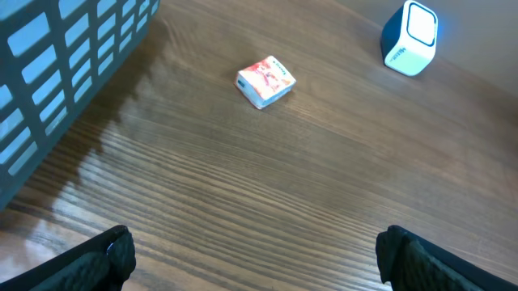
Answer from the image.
Hey, is the package within 100mm of your fingertips right now?
Nope
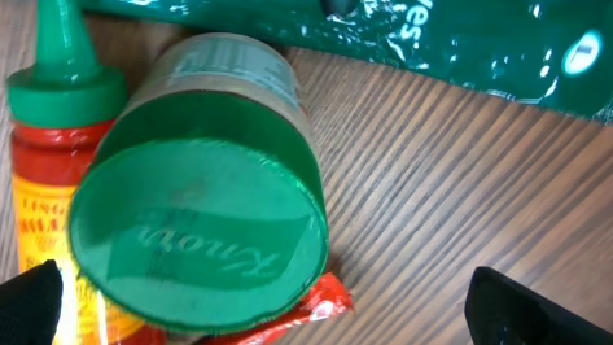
Hey, is the red bottle within 120mm of your fingertips right now?
Yep
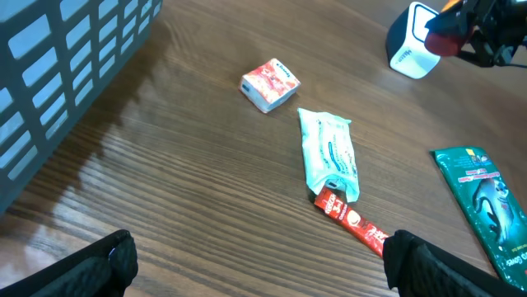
Hey, is the packet at (326, 139) within 100mm of your fingertips right now?
Nope
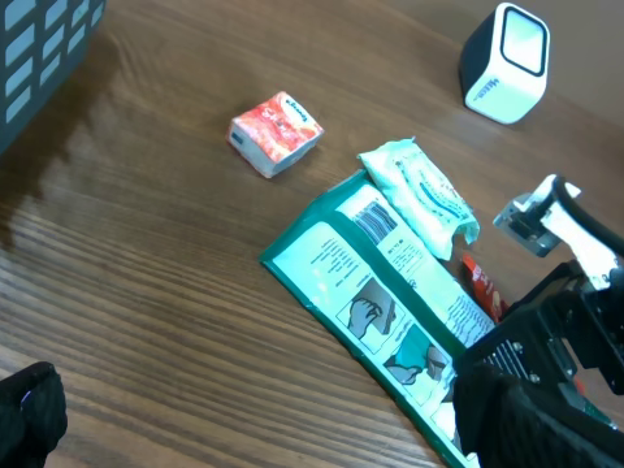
Hey, is the barcode at (373, 219) within 100mm of your fingertips right now?
Nope
